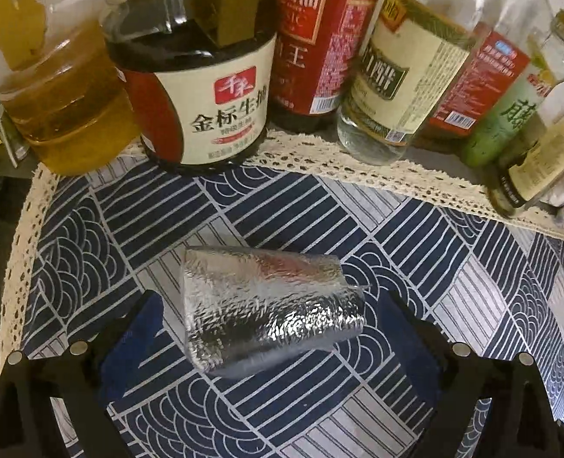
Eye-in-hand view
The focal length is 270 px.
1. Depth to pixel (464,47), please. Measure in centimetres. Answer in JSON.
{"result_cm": 9.1}
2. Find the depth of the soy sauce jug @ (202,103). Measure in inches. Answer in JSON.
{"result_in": 4.7}
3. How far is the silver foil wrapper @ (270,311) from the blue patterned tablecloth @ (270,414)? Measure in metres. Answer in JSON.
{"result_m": 0.086}
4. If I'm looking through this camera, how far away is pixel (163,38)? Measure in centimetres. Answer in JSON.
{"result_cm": 8.9}
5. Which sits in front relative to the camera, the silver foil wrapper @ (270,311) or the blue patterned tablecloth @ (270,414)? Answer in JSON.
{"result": "silver foil wrapper"}
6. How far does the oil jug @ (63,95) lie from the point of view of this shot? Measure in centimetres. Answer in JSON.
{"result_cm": 11.3}
